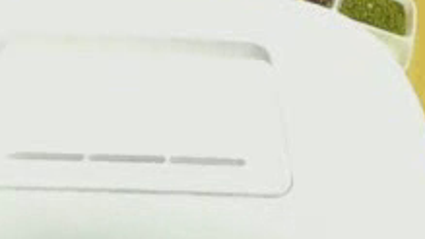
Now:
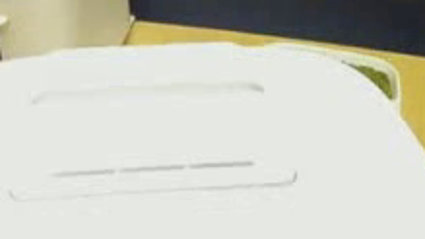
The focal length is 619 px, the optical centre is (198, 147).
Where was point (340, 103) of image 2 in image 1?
[348, 83]
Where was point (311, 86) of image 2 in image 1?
[319, 52]
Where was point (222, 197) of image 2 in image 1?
[195, 190]
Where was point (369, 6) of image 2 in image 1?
out of view
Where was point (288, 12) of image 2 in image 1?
out of view
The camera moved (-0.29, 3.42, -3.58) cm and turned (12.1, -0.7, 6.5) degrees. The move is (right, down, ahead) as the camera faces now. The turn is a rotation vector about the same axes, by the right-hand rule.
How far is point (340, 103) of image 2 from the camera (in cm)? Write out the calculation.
Same point in image 1: (348, 83)
Lens distortion: too large to triangulate
Depth: about 26.5 cm
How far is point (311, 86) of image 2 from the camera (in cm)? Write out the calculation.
Same point in image 1: (319, 52)
Lens distortion: too large to triangulate
Depth: about 27.5 cm
